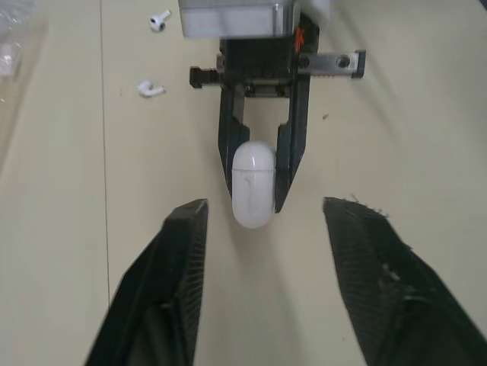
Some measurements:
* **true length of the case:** 45 mm
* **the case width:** 22 mm
